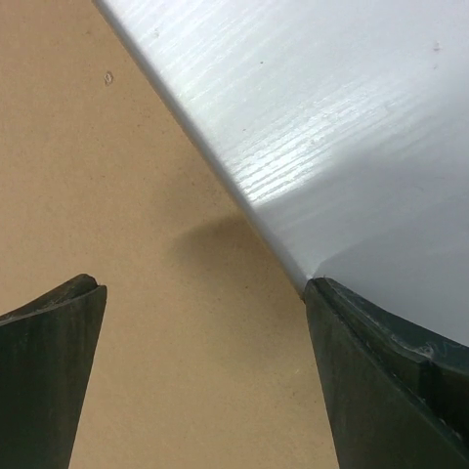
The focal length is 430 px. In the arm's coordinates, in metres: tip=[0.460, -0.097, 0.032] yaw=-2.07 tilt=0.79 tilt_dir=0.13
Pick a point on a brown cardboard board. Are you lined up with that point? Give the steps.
Brown cardboard board: pixel (34, 180)
Going straight down, the gripper lands at: (228, 270)
Offset right in the image ~ -0.106 m
Offset up in the image ~ 0.028 m
Image right, in the arm's axes = (cos(yaw), sin(yaw)) = (cos(-2.07), sin(-2.07)) = (-0.479, -0.878)
Image up, in the arm's axes = (-sin(yaw), cos(yaw)) = (0.878, -0.479)
Move = offset right * image right + offset up * image up = -0.106 * (-0.479, -0.878) + 0.028 * (0.878, -0.479) = (0.075, 0.080) m
Goal = tip + move = (0.460, -0.097) + (0.075, 0.080) = (0.535, -0.017) m
Distance to move = sqrt(0.075**2 + 0.080**2) = 0.110 m
Lined up (within 0.02 m)? 0.110 >= 0.02, so no
